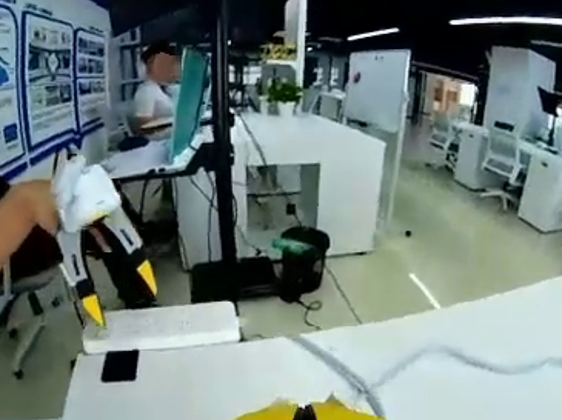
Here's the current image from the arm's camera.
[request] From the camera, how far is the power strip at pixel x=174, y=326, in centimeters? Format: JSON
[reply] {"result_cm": 39.0}
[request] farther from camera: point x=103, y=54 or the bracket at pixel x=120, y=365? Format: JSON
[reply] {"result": "point x=103, y=54"}
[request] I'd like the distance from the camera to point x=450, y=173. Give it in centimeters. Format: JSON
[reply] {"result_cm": 419.2}
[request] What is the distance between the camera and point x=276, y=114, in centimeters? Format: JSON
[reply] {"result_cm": 289.8}
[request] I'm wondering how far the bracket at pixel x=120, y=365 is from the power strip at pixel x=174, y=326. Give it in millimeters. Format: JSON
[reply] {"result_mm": 90}
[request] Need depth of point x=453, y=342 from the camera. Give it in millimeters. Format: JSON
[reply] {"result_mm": 371}
